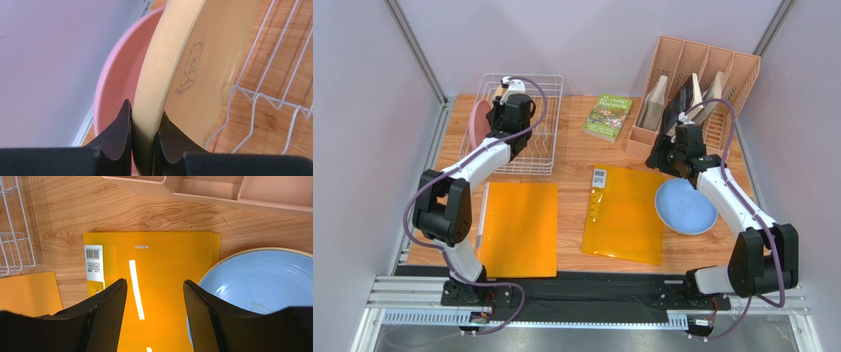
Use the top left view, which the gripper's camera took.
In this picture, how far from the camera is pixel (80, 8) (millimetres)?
424 millimetres
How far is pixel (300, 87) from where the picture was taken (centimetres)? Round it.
30 centimetres
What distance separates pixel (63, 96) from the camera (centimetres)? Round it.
45 centimetres
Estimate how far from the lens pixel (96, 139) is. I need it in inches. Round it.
3 inches
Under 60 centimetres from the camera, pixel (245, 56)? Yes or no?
yes
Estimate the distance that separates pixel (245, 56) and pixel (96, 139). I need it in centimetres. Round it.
31 centimetres
